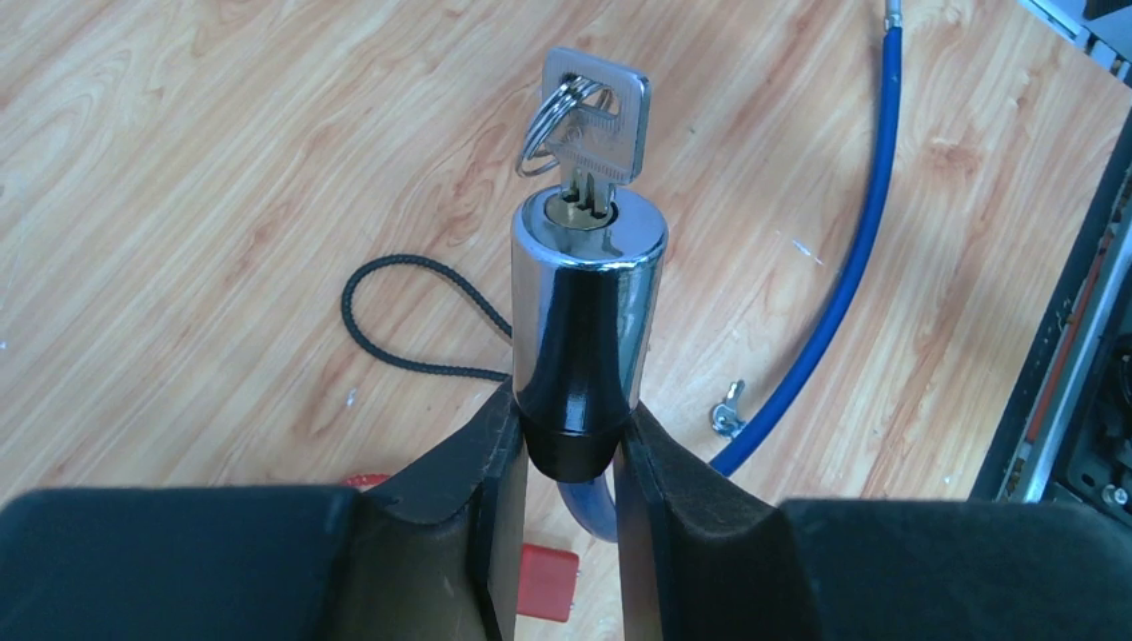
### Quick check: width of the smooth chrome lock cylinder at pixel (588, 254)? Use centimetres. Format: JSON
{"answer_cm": 2.2}

